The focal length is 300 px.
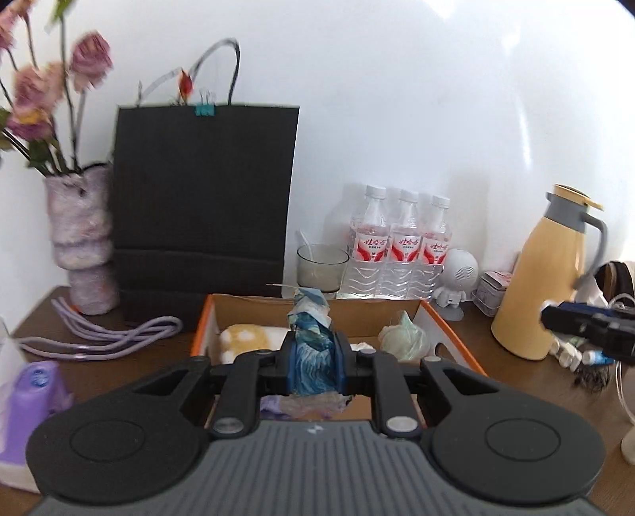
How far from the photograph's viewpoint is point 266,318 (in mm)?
413

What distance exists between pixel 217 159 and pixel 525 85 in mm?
629

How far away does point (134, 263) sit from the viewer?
14.42 inches

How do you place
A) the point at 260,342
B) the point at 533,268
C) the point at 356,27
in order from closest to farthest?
the point at 260,342
the point at 356,27
the point at 533,268

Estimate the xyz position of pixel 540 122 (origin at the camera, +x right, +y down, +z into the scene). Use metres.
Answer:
(0.503, -0.321, 0.464)

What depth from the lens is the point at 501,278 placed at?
0.557 metres

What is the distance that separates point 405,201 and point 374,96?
18.4 cm

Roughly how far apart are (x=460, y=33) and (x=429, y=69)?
0.121 meters

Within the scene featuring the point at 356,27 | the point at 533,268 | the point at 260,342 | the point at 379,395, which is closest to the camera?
the point at 379,395

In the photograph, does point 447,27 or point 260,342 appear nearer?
point 260,342

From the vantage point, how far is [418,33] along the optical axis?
1.223 ft

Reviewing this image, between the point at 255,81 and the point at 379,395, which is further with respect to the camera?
the point at 255,81

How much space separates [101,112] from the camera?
34.9cm

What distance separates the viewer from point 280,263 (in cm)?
39.6

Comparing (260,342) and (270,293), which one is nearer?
(260,342)

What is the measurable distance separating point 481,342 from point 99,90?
80.9cm

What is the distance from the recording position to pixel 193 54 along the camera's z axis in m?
0.345

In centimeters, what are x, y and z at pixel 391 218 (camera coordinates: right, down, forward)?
(12.5, -7.9, 48.0)

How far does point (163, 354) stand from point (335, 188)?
36.7cm

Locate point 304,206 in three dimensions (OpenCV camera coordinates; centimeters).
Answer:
(-1.9, -9.8, 48.5)

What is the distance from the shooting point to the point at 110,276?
0.398 meters

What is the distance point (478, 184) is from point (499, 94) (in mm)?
199

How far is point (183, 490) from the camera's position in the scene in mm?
37
